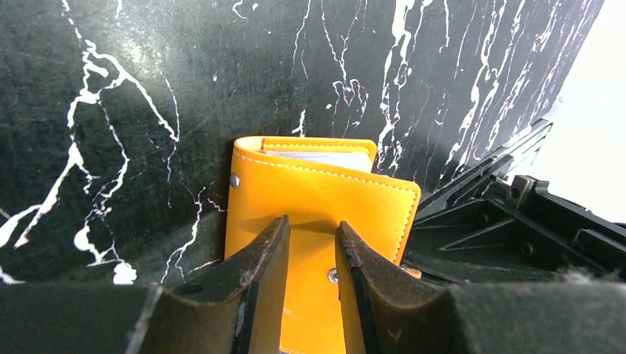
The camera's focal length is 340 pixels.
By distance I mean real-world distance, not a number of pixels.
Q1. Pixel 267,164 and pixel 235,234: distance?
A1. 1.6 in.

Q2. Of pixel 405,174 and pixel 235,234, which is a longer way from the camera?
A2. Pixel 405,174.

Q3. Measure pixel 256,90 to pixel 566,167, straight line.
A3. 27.9 in.

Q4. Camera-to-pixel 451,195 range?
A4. 16.1 in.

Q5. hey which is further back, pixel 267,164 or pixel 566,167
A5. Pixel 566,167.

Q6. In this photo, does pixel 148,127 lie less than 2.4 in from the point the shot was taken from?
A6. No.

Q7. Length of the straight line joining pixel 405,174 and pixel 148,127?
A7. 8.4 in.

